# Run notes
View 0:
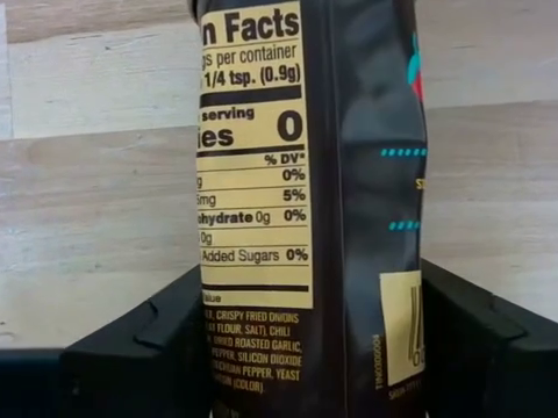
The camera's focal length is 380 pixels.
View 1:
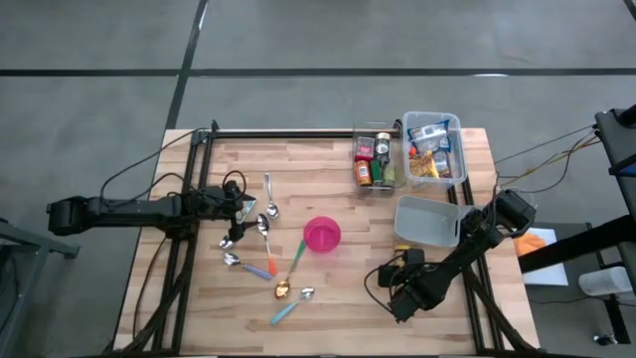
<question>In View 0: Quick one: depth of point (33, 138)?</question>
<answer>120 mm</answer>
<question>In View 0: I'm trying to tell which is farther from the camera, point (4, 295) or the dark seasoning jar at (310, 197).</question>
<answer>point (4, 295)</answer>
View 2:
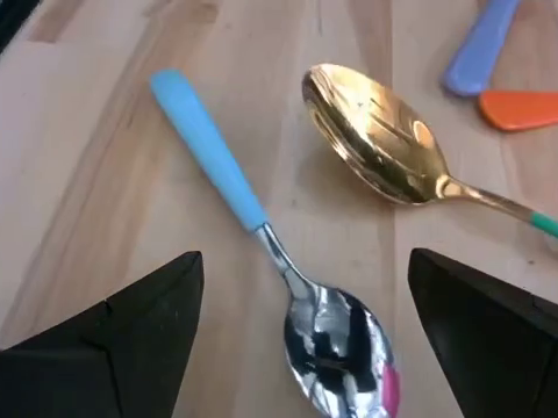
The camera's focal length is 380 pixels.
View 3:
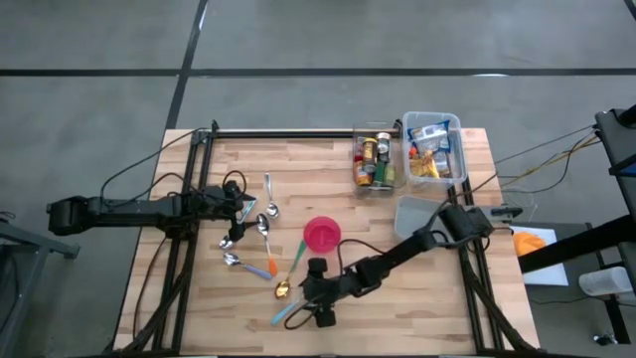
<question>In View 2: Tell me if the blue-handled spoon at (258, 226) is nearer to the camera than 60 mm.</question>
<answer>no</answer>
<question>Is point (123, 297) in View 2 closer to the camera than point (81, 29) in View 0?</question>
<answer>yes</answer>
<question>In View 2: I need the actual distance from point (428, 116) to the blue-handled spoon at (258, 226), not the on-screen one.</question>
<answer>88 mm</answer>
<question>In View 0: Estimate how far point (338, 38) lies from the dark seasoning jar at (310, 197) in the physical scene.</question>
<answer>30 mm</answer>
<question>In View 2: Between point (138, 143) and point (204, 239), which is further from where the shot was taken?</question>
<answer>point (138, 143)</answer>
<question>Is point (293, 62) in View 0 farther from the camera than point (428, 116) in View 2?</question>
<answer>no</answer>
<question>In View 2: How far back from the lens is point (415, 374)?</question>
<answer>111 mm</answer>
